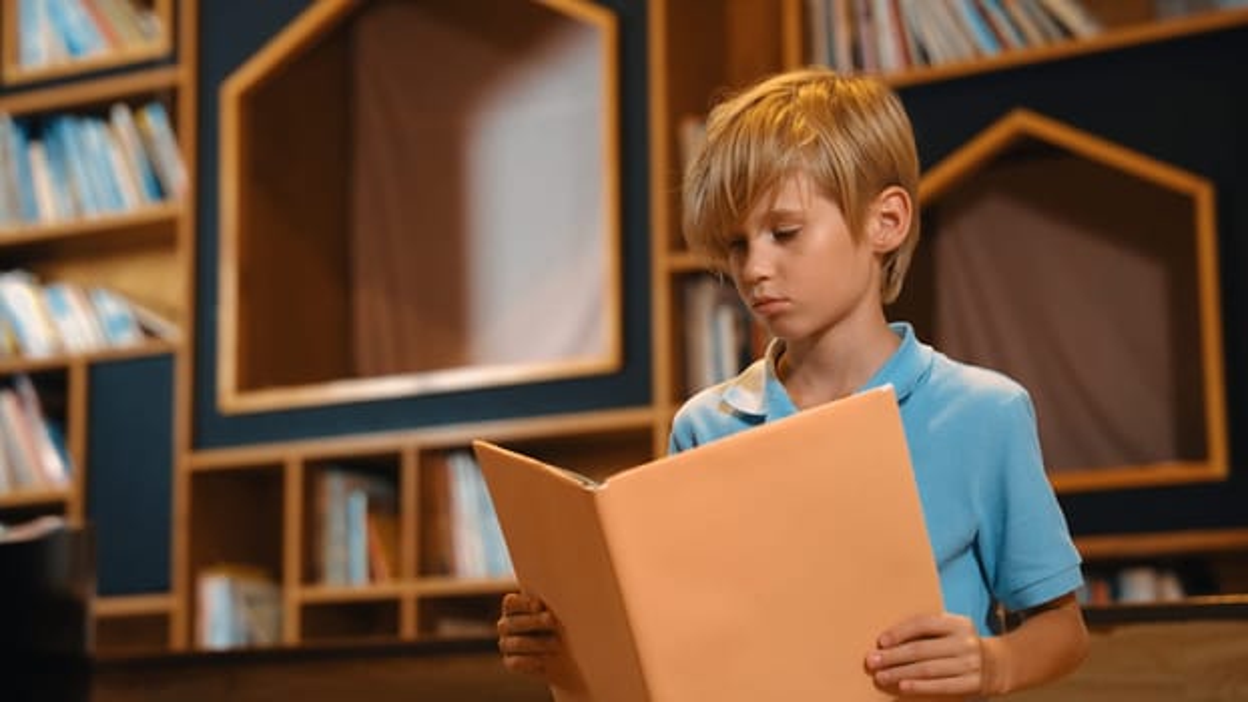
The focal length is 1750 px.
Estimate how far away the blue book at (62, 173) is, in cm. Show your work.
Endpoints: (48, 120), (70, 217)
True size ≈ 24.1 cm
Apparent size = √((70 - 48)² + (217 - 120)²) = 99 px
Distance from the camera = focal length × true size / apparent size = 1750 × 24.1 / 99 = 426.0 cm
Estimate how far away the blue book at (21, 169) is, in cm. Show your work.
Endpoints: (16, 122), (28, 223)
True size ≈ 24.6 cm
Apparent size = √((28 - 16)² + (223 - 122)²) = 102 px
Distance from the camera = focal length × true size / apparent size = 1750 × 24.6 / 102 = 422.1 cm
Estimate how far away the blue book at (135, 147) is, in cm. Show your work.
Endpoints: (115, 104), (153, 202)
True size ≈ 25.0 cm
Apparent size = √((153 - 115)² + (202 - 104)²) = 105 px
Distance from the camera = focal length × true size / apparent size = 1750 × 25.0 / 105 = 416.7 cm
